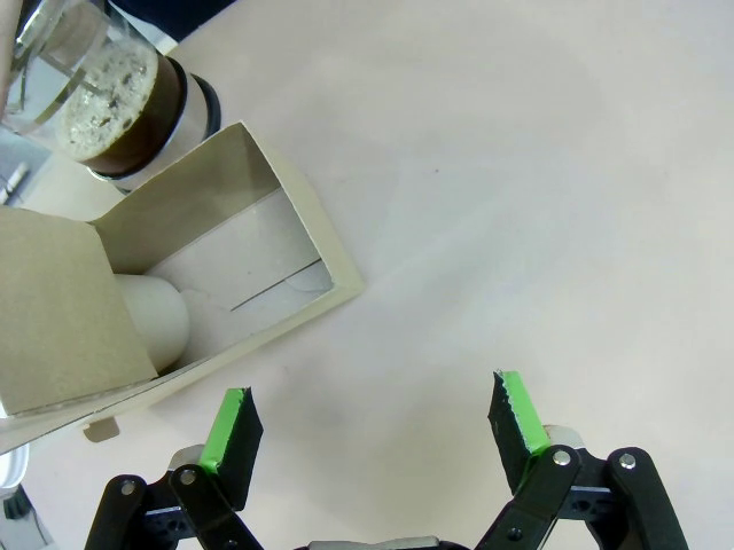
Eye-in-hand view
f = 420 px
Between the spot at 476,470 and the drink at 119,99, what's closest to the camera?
the drink at 119,99
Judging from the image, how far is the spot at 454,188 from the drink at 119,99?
19.5 centimetres
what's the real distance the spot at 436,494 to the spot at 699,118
31.9 centimetres
